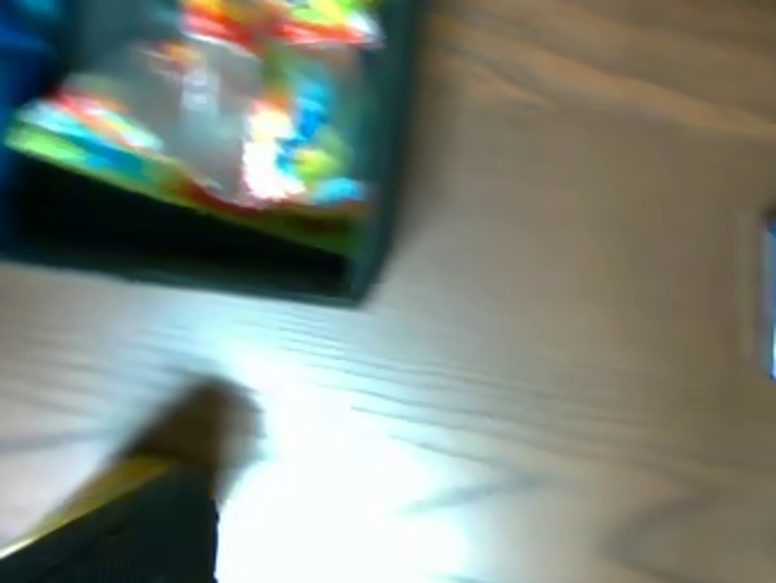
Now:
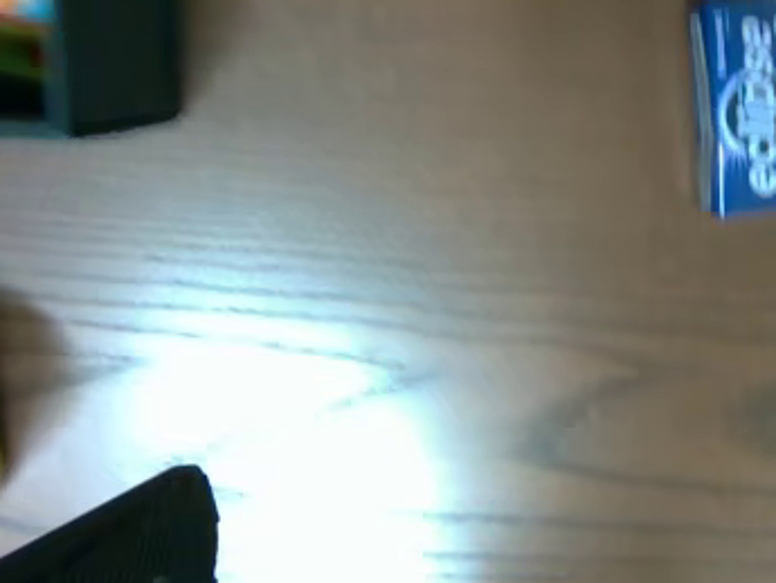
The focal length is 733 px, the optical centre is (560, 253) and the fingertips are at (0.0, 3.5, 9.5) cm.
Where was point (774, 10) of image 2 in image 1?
out of view
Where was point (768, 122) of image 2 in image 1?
out of view
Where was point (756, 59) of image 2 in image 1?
out of view
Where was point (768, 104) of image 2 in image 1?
out of view
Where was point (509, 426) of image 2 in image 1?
[597, 528]
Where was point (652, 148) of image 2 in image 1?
[726, 322]
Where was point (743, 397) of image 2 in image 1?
out of view
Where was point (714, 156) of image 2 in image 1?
[772, 334]
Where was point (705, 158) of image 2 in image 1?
[765, 334]
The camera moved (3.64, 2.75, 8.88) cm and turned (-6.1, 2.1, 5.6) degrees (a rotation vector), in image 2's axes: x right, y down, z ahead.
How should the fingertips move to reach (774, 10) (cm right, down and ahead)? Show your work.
Same point in image 1: out of view, so can't triangulate
Estimated depth ≈ 25.2 cm
Right of the camera = (x − centre x) × depth / focal length = (774 − 560) × 25.2 / 733 = 7.4 cm
Down from the camera = (y − centre y) × depth / focal length = (10 − 253) × 25.2 / 733 = -8.4 cm
From the fingertips = (right, down, depth) − fingertips = (7.4, -8.4, 25.2) − (0.0, 3.5, 9.5) = (7.4, -11.9, 15.7) cm
Is that point where the fingertips would close? no
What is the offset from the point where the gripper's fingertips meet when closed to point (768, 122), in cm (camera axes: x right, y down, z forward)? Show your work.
Same point in image 1: out of view, so can't triangulate
Estimated depth ≈ 26.1 cm
Right of the camera = (x − centre x) × depth / focal length = (768 − 560) × 26.1 / 733 = 7.4 cm
Down from the camera = (y − centre y) × depth / focal length = (122 − 253) × 26.1 / 733 = -4.7 cm
From the fingertips = (right, down, depth) − fingertips = (7.4, -4.7, 26.1) − (0.0, 3.5, 9.5) = (7.4, -8.2, 16.6) cm
Is that point where the fingertips would close? no
